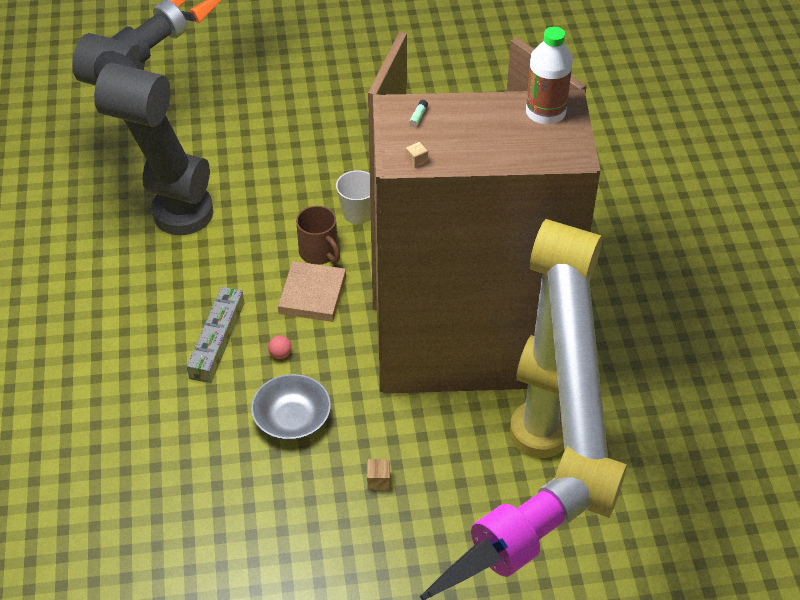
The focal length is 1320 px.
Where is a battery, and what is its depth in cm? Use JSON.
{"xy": [418, 113], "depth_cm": 201.8}
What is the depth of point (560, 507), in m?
1.790
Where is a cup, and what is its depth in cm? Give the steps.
Pixel: (355, 196)
Edge pixels: (352, 171), (354, 223)
Span in the image = √((354 - 352)² + (223 - 171)²) = 52 px
Actual span ≈ 10.3 cm
Depth = focal length × actual span / span in the image = 1320 × 10.3 / 52 = 261.5 cm
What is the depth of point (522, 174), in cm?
195.3
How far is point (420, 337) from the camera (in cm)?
223.7
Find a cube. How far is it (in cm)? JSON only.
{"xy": [416, 154], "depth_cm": 194.5}
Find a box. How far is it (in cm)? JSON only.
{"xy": [215, 335], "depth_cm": 239.1}
